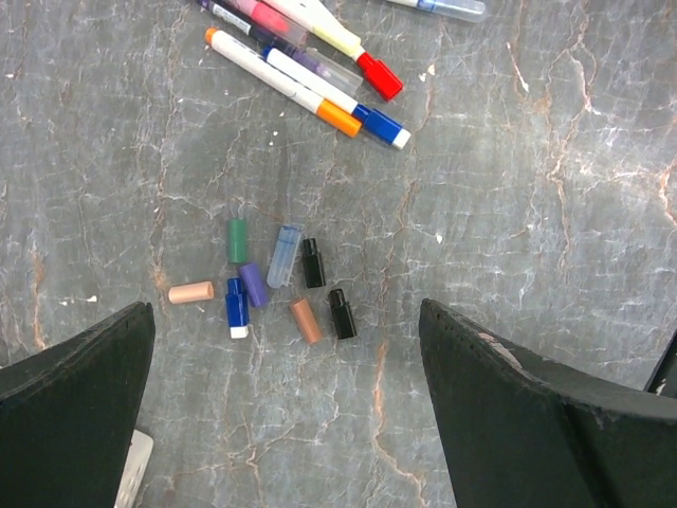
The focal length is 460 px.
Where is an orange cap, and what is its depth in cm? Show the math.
Location: (342, 119)
Edge pixels: (319, 106), (359, 132)
Size in pixels = √((359 − 319)² + (132 − 106)²) = 48 px
Actual size ≈ 3.1 cm
Distance from the camera = focal length × actual size ÷ size in pixels = 460 × 3.1 ÷ 48 = 29.7 cm
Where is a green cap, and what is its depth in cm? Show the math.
Location: (237, 239)
Edge pixels: (237, 218), (237, 264)
Size in pixels = 264 − 218 = 46 px
Actual size ≈ 3.1 cm
Distance from the camera = focal length × actual size ÷ size in pixels = 460 × 3.1 ÷ 46 = 31.0 cm
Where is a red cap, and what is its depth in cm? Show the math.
Location: (379, 77)
Edge pixels: (359, 57), (397, 94)
Size in pixels = √((397 − 359)² + (94 − 57)²) = 53 px
Actual size ≈ 3.5 cm
Distance from the camera = focal length × actual size ÷ size in pixels = 460 × 3.5 ÷ 53 = 30.4 cm
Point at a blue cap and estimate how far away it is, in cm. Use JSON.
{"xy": [381, 126], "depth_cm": 29.4}
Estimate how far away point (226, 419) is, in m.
0.34
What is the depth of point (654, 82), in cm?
28.0
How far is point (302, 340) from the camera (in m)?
0.33
